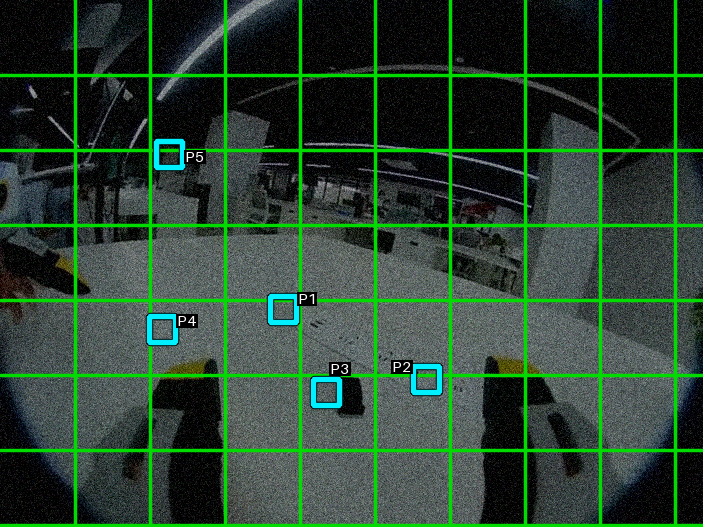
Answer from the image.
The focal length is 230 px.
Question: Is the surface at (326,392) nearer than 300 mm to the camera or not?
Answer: Yes

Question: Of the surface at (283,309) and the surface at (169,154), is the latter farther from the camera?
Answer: Yes

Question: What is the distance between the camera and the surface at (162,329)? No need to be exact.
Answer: 166 mm

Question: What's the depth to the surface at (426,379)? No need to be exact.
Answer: 197 mm

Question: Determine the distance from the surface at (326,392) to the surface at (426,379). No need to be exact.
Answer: 100 mm

